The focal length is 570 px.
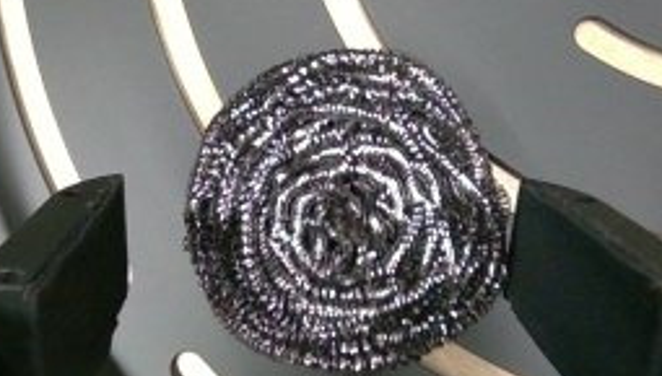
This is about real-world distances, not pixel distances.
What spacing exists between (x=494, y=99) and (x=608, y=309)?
68 millimetres

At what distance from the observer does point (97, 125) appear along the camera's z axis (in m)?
0.134

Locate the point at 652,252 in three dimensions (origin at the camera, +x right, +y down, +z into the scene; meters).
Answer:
(0.039, 0.008, 0.074)

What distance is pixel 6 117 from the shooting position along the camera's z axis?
13.4 cm

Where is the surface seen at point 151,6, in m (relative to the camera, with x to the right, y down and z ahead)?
(-0.045, -0.045, 0.135)

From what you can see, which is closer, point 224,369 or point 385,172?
point 385,172

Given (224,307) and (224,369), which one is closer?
(224,307)

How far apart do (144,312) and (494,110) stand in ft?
0.315

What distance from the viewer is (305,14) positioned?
135 mm

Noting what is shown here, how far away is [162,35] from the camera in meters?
0.135

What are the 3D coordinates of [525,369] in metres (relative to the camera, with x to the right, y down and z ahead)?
(0.043, 0.041, 0.134)

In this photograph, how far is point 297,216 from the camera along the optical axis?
9.6 cm

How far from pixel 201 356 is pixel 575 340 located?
84mm

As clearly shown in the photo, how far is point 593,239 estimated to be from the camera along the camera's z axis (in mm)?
80

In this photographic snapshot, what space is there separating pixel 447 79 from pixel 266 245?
0.067m

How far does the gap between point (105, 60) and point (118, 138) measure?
20mm

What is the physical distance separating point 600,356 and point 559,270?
13 mm

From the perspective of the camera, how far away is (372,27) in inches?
5.32

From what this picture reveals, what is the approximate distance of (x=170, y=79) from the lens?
0.135 metres

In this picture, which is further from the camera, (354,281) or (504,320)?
(504,320)

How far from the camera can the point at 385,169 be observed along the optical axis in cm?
9.5
